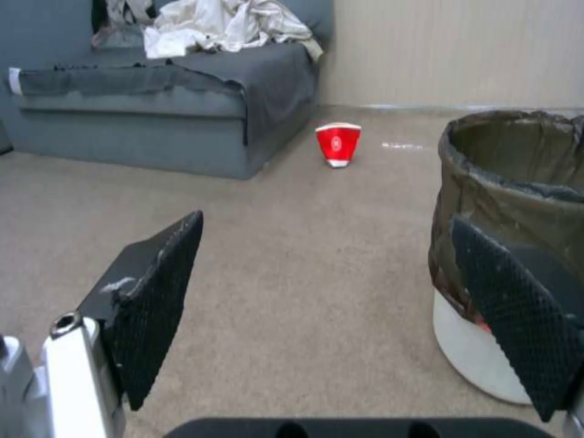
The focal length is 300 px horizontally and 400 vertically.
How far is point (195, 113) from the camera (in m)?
0.934
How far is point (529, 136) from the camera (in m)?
0.458
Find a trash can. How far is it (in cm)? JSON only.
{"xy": [514, 168], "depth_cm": 47.8}
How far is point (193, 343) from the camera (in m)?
0.490
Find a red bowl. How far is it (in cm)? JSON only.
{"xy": [337, 137], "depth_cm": 100.1}
